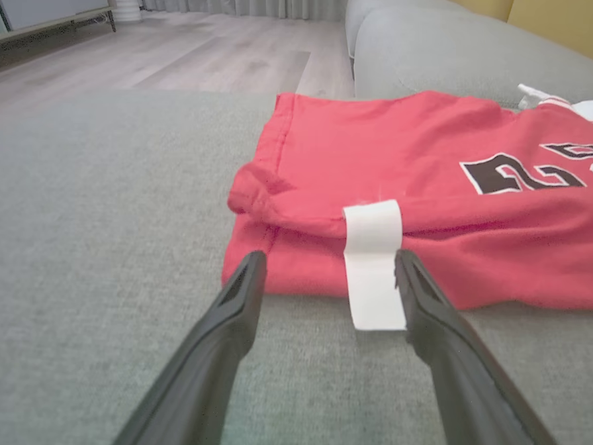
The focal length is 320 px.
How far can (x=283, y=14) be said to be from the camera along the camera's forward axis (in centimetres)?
320.5

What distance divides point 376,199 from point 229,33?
2.78 metres

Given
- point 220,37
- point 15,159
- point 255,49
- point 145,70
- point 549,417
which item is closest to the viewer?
point 549,417

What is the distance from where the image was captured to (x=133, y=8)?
8.900 feet

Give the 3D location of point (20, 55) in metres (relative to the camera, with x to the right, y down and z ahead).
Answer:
(-1.551, -0.936, 1.924)

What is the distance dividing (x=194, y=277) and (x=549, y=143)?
0.28 metres

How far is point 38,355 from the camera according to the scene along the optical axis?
0.13 meters

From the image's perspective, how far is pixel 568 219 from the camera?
5.39 inches

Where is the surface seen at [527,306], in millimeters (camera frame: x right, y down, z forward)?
(102, 37, 131)

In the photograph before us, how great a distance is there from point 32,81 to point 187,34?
121.4cm

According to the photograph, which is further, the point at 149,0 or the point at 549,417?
the point at 149,0

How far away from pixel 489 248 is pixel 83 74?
2018 mm

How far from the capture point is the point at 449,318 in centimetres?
7.4

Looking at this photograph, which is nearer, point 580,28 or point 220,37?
point 580,28

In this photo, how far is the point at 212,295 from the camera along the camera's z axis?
145 mm

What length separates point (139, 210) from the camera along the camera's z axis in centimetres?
19.1

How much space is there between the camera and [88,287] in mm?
152
